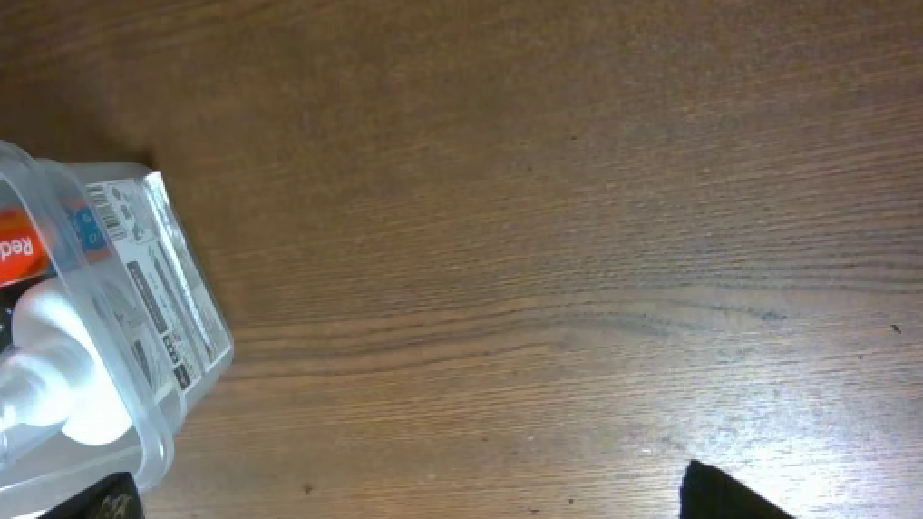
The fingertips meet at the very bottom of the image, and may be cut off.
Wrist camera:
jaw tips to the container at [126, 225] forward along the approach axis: 6.2 in
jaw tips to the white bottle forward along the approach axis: 3.2 in
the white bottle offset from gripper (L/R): 4.3 in to the left
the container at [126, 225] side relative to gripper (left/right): left
